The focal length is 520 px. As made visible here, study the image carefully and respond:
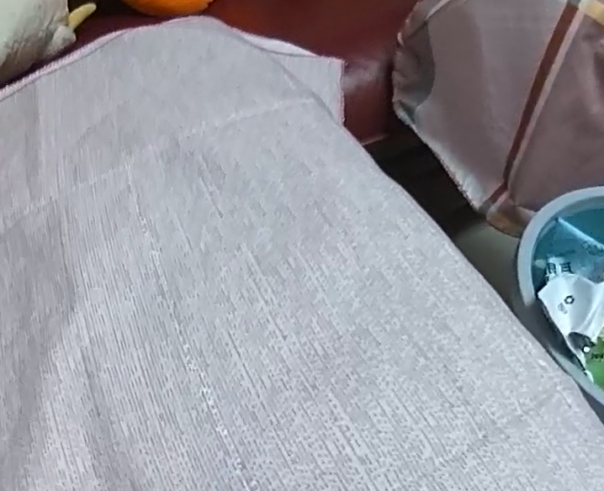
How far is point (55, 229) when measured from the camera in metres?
0.283

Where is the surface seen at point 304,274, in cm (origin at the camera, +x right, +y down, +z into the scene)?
(0.1, 1.3, 24.0)

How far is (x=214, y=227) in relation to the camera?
0.267 m

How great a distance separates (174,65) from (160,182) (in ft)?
0.539

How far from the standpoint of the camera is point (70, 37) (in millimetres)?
617

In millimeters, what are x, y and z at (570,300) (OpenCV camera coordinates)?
(161, 29, 281)

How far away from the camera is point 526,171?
39.1 centimetres

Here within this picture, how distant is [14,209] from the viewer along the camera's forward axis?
1.002 ft

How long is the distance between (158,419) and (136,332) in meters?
0.046

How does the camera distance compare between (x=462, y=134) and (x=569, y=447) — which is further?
(x=462, y=134)

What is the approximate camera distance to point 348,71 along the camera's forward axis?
564mm

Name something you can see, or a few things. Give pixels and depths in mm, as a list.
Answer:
- cloth [277, 340]: 216 mm

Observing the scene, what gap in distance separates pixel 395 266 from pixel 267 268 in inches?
2.35

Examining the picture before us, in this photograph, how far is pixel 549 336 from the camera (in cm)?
27.5

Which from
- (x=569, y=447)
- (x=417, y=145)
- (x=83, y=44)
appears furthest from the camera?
(x=83, y=44)

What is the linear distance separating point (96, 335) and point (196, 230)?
0.244 ft

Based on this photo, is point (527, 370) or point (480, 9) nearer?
point (527, 370)

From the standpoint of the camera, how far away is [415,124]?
0.521 m
